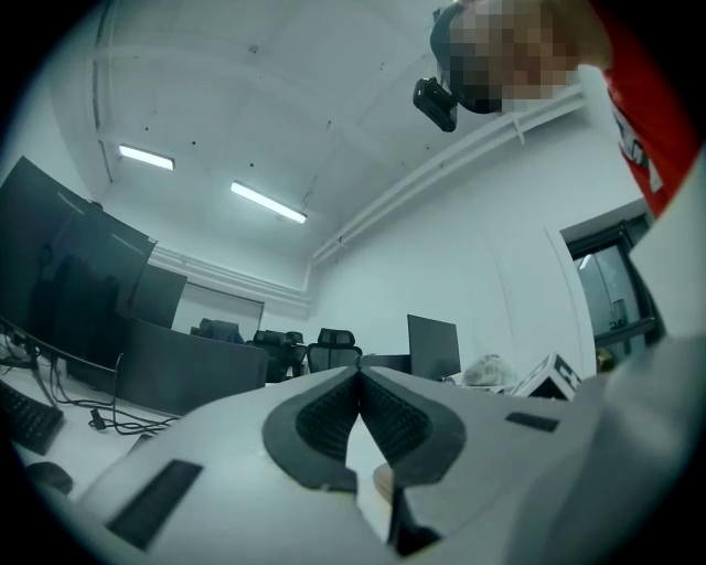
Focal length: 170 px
Q1. The spot at pixel (x=215, y=362) is how far from the camera?
A1. Around 36 cm.

Q2. Am I right that the spot at pixel (x=223, y=269) is closer to the camera than the spot at pixel (x=359, y=162), or not? Yes or no?
A2. No.

Q3. In terms of distance to the camera, which is greater: the spot at pixel (x=334, y=185) or the spot at pixel (x=506, y=322)?
A3. That would be the spot at pixel (x=334, y=185).

Q4. I want to know how far the spot at pixel (x=263, y=169) is from the camera.
A4. I'd estimate 209 cm.

